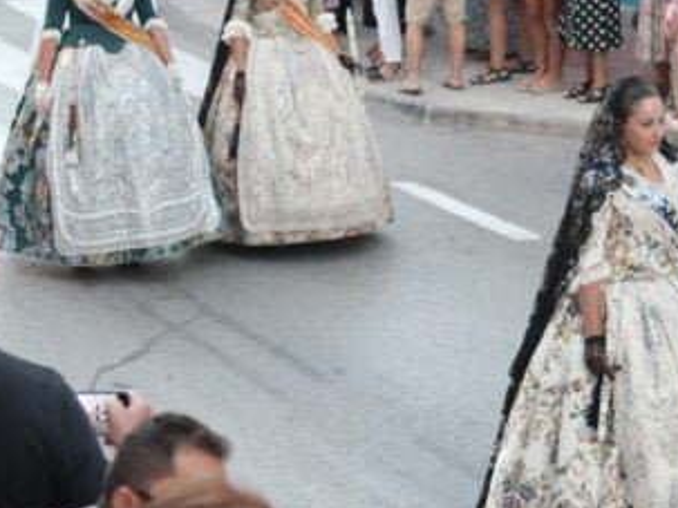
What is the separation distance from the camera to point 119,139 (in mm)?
12245

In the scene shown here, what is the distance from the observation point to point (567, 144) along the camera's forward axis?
1560 cm

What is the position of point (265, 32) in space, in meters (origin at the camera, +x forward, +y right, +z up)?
(12.74, -0.37, 1.12)

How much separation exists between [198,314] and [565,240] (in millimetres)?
3816

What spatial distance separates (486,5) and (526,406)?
9378 millimetres

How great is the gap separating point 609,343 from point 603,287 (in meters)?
0.19

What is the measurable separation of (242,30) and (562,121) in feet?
12.1

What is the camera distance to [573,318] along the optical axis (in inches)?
330

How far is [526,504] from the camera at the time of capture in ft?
27.9

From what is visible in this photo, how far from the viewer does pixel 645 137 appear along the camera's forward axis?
8.28 meters

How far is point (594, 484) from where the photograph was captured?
8374 millimetres

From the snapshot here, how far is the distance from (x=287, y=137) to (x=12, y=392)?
26.3 feet

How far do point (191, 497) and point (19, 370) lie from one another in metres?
0.86

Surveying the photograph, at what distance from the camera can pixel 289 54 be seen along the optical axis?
1278 centimetres

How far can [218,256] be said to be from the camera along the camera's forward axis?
1287 centimetres

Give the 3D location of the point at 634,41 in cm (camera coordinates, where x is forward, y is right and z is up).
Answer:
(1819, 214, 154)

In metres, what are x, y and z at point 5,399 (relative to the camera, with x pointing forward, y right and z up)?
(4.77, -0.62, -0.27)

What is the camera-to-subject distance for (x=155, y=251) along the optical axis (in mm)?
12439
